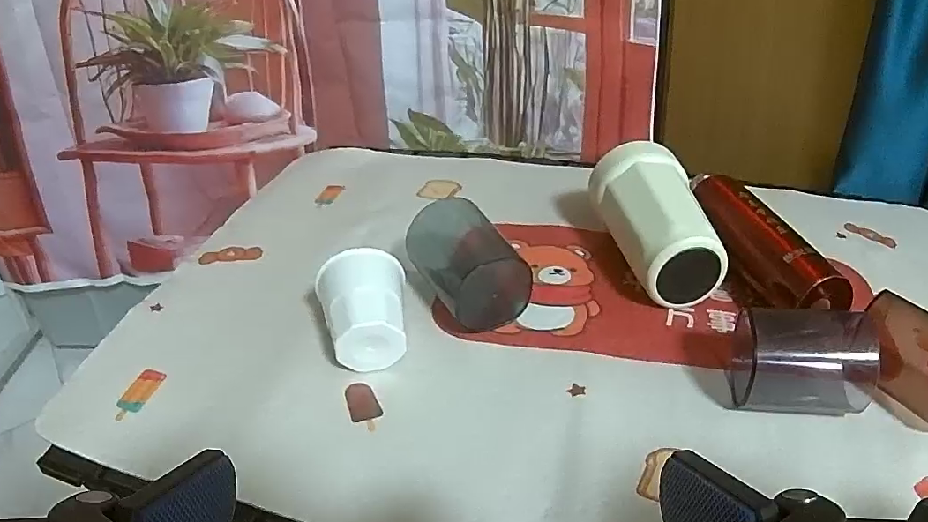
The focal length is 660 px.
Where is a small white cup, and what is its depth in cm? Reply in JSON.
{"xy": [362, 307], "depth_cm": 43.2}
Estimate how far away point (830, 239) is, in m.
0.580
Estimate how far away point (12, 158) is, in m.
0.993
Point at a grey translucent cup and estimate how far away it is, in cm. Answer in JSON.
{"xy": [467, 263], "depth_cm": 46.0}
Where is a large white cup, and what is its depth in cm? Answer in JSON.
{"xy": [658, 219], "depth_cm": 48.1}
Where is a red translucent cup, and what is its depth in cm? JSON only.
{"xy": [924, 359], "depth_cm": 36.0}
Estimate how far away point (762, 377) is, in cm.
37.5
